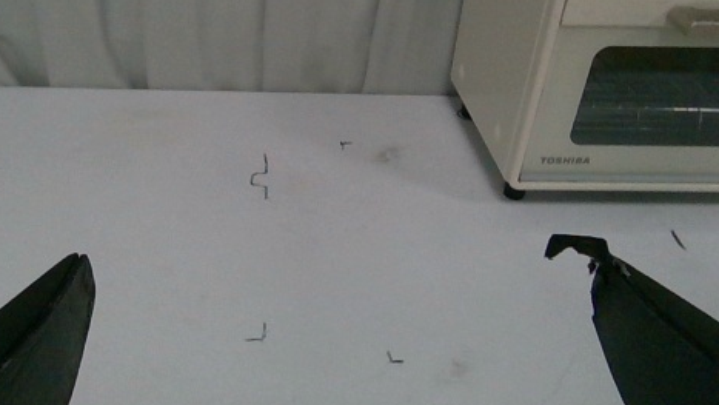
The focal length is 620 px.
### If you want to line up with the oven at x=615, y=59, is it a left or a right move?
right

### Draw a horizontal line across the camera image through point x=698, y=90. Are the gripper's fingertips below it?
yes

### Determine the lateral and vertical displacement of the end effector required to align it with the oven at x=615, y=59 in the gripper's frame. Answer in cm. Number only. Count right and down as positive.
[24.3, 11.2]

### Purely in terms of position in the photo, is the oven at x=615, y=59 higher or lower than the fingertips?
higher

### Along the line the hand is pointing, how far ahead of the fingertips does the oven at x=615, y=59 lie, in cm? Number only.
33.9

